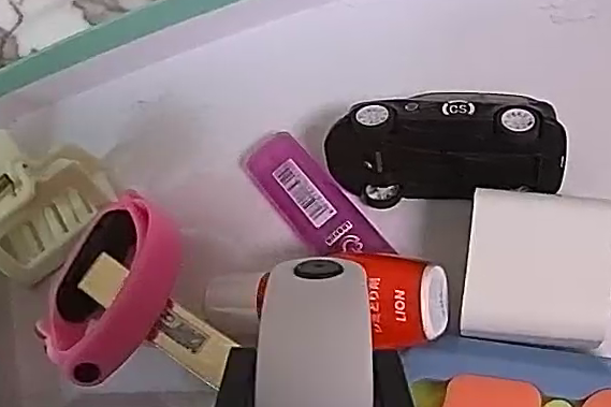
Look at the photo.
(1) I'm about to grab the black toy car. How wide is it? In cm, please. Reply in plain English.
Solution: A grasp on the black toy car requires a jaw opening of about 3.3 cm.
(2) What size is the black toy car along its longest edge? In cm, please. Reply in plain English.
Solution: The estimated length of the black toy car is 7.5 cm.
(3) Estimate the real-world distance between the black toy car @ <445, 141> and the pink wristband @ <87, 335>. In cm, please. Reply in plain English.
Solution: Going straight from the black toy car @ <445, 141> to the pink wristband @ <87, 335> covers 12.4 cm.
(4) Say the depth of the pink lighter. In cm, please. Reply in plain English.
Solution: Looking through the camera, the pink lighter is about 21.9 cm away.
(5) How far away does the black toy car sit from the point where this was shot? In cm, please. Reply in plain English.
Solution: Looking through the camera, the black toy car is about 19.5 cm away.
